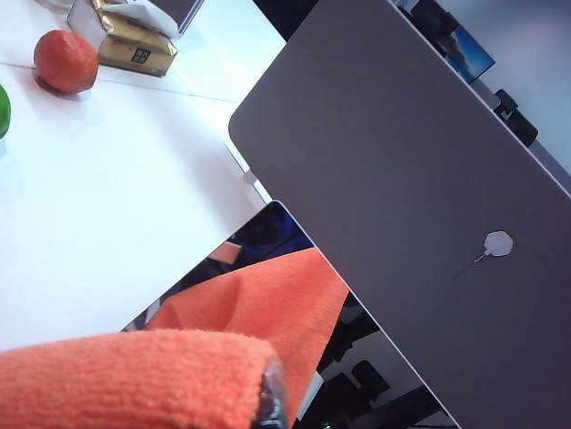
closest to cam between the surface at (25, 72) and the surface at (151, 85)? Answer in a sentence. Comparing how far the surface at (25, 72) and the surface at (151, 85) are from the camera, the nearer is the surface at (25, 72).
In three-dimensional space, how far apart are the surface at (25, 72) and the grey partition panel at pixel (403, 179)? Use centimetres. Answer in a sentence. The surface at (25, 72) and the grey partition panel at pixel (403, 179) are 51.0 centimetres apart.
I need the actual distance from the surface at (515, 358) to the surface at (335, 212), not the on-screen one. Use centimetres. Answer in a sentence. Taking depth into account, the surface at (515, 358) and the surface at (335, 212) are 30.1 centimetres apart.
Length of the straight line joining the surface at (253, 277) and the surface at (435, 106)? Use centimetres. Answer in a sentence. The vector from the surface at (253, 277) to the surface at (435, 106) has a length of 37.3 centimetres.
Which one is less deep in the scene, the surface at (335, 212) or the surface at (435, 106)? Answer in a sentence. Between the surface at (335, 212) and the surface at (435, 106), the one more in the foreground is the surface at (435, 106).
Measured from the camera, is the grey partition panel at pixel (403, 179) farther than the surface at (253, 277)? Write 1 for yes and 0 for no. 1
How far apart, point to point, are the surface at (11, 254) and the surface at (151, 85)? Use centimetres. Answer in a sentence. The surface at (11, 254) and the surface at (151, 85) sit about 42.3 centimetres from each other.
Find the distance between the surface at (515, 358) and the camera. Use centimetres. Answer in a sentence. The surface at (515, 358) has a depth from the camera of 52.1 centimetres.
